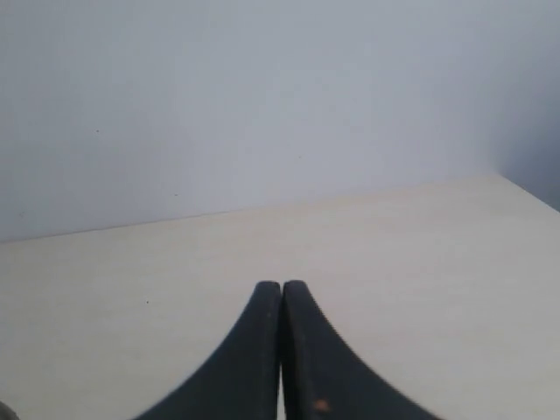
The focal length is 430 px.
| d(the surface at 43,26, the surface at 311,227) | 45.2 cm |
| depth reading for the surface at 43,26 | 56.9 cm |
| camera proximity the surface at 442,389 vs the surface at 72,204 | The surface at 442,389 |
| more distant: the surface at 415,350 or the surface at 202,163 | The surface at 202,163 |
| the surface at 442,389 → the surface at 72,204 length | 58.3 cm |
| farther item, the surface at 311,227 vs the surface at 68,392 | The surface at 311,227 |
